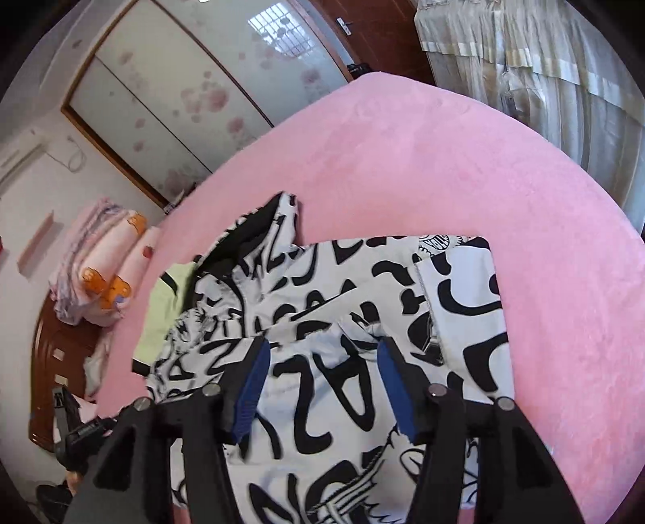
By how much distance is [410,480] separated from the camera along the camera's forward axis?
0.150m

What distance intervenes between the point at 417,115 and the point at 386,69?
220.0 cm

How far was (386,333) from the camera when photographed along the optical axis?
0.791 feet

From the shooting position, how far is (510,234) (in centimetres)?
22.1

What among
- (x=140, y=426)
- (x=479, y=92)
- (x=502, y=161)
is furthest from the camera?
(x=479, y=92)

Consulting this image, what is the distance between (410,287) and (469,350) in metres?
0.093

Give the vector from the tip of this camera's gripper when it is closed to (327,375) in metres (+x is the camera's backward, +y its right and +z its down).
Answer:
(-0.125, 0.003, 0.070)

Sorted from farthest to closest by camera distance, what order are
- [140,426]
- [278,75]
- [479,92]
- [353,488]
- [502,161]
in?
[278,75], [479,92], [502,161], [353,488], [140,426]

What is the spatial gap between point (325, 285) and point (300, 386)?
134 mm

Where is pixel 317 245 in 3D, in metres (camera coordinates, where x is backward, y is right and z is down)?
(-0.372, -0.008, -0.050)

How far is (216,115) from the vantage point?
1547 millimetres

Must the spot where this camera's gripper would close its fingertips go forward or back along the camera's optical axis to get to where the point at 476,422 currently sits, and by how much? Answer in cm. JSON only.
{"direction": "back", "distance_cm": 6.9}

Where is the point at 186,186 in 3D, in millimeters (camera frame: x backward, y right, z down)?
(-2027, -1330, -897)

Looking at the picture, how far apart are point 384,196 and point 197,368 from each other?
1.406 ft

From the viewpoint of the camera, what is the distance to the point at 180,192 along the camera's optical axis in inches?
81.48

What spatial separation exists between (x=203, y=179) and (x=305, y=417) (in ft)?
7.683

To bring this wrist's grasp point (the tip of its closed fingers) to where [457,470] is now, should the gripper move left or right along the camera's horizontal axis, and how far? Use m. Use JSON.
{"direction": "right", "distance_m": 0.032}

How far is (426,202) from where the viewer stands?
314mm

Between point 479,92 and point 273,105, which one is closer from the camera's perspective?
point 479,92

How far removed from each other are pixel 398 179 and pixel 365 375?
30.3 cm

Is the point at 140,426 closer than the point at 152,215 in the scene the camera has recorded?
Yes

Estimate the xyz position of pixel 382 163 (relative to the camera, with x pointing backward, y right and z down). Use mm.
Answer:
(-419, 110, -214)

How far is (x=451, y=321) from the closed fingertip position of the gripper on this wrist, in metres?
0.141

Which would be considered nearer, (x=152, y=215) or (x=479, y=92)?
(x=479, y=92)

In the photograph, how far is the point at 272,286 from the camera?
1.241 ft

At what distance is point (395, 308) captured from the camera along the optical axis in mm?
248

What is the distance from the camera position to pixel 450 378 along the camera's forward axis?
0.175 metres
